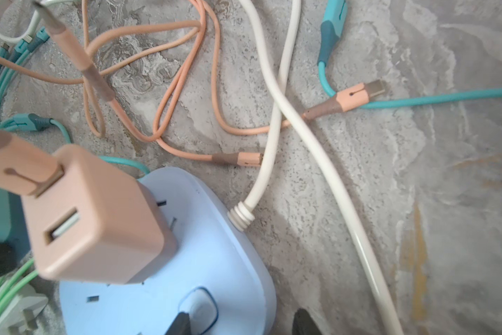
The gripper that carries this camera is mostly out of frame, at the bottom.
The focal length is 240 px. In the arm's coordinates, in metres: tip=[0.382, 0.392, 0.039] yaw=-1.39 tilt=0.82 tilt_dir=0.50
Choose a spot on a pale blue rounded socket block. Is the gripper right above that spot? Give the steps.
Pale blue rounded socket block: at (118, 320)
Spot straight below the gripper: (233, 324)
Gap right in the picture ~ -0.055 m
Gap up in the picture ~ -0.001 m
Picture right, in the arm's axes = (cos(yaw), sin(yaw)) = (cos(-1.39), sin(-1.39)) = (0.180, -0.984)
Picture up, in the arm's axes = (-sin(yaw), cos(yaw)) = (0.984, 0.180)
Move = gap right * picture right + gap up * picture up = -0.055 * (0.180, -0.984) + (-0.001) * (0.984, 0.180) = (-0.011, 0.054) m
Target = tip + move = (0.382, 0.392) + (-0.011, 0.054) = (0.371, 0.446) m
Distance to move = sqrt((-0.011)**2 + 0.054**2) = 0.055 m
Lined up (within 0.02 m)? 0.055 >= 0.02, so no
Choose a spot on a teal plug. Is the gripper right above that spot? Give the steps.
Teal plug: at (335, 11)
Spot straight below the gripper: (233, 324)
Gap right in the picture ~ 0.058 m
Gap up in the picture ~ 0.149 m
Picture right, in the arm's axes = (cos(yaw), sin(yaw)) = (cos(-1.39), sin(-1.39)) = (0.180, -0.984)
Picture up, in the arm's axes = (-sin(yaw), cos(yaw)) = (0.984, 0.180)
Move = gap right * picture right + gap up * picture up = 0.058 * (0.180, -0.984) + 0.149 * (0.984, 0.180) = (0.157, -0.030) m
Target = tip + move = (0.382, 0.392) + (0.157, -0.030) = (0.539, 0.362) m
Distance to move = sqrt(0.157**2 + (-0.030)**2) = 0.160 m
Lined up (within 0.02 m)? 0.160 >= 0.02, so no
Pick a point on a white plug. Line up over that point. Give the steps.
White plug: at (26, 305)
Spot straight below the gripper: (233, 324)
Gap right in the picture ~ -0.152 m
Gap up in the picture ~ -0.002 m
Picture right, in the arm's axes = (cos(yaw), sin(yaw)) = (cos(-1.39), sin(-1.39)) = (0.180, -0.984)
Picture up, in the arm's axes = (-sin(yaw), cos(yaw)) = (0.984, 0.180)
Move = gap right * picture right + gap up * picture up = -0.152 * (0.180, -0.984) + (-0.002) * (0.984, 0.180) = (-0.029, 0.149) m
Target = tip + move = (0.382, 0.392) + (-0.029, 0.149) = (0.353, 0.541) m
Distance to move = sqrt((-0.029)**2 + 0.149**2) = 0.152 m
Lined up to begin with (within 0.02 m)? 0.152 >= 0.02, so no
